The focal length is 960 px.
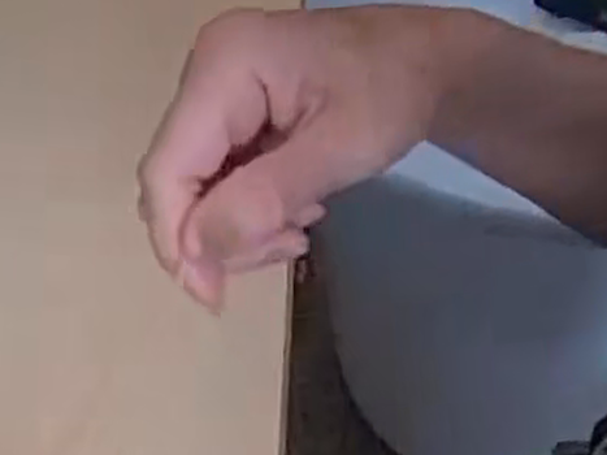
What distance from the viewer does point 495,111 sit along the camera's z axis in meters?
0.373

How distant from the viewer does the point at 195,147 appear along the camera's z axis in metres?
0.296

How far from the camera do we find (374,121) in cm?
31.3

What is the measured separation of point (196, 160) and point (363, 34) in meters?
0.071

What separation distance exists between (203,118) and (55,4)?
1.612 feet

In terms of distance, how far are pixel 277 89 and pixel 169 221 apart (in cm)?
5.3

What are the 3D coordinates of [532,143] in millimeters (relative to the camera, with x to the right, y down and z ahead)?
(94, -35, 390)

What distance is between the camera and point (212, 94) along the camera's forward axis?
296mm

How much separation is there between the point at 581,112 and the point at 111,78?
0.500m

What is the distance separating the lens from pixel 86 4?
2.440 feet

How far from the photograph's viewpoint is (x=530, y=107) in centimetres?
38.2

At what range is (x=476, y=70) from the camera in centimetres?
35.8

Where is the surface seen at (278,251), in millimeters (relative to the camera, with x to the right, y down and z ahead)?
(-8, 8, 315)

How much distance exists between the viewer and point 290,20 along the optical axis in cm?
30.9

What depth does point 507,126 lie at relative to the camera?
1.243ft

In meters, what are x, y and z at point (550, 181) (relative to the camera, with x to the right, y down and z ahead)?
(0.108, -0.020, 0.415)
